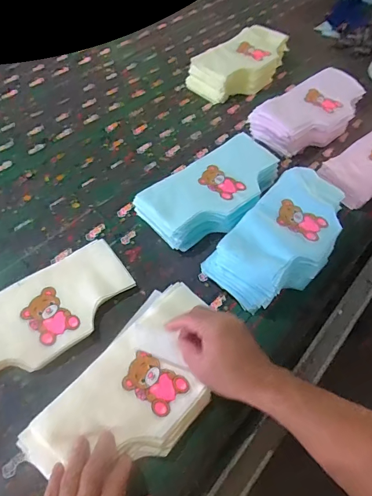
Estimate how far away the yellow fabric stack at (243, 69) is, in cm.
96.3
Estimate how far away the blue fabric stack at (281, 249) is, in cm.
64.6
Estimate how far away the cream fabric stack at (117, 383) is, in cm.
50.4
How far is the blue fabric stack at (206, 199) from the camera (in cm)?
70.9
